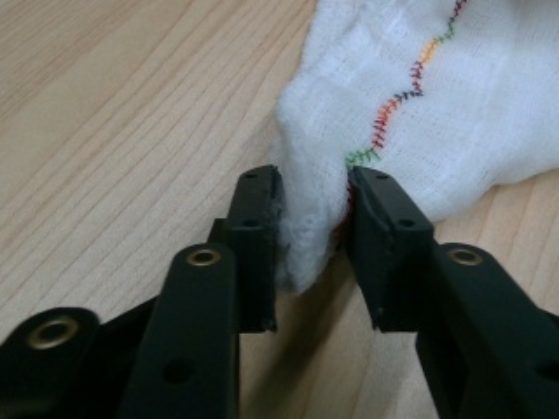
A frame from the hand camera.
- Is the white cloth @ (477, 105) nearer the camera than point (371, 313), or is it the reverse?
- Point (371, 313).
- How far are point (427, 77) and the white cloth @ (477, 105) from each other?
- ~18 mm.
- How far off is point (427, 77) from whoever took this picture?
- ~118 mm.
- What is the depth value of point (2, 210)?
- ~111 mm.
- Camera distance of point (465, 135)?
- ~106 mm.
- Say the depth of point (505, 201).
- ~116 mm.
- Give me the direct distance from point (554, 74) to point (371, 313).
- ~101 mm.
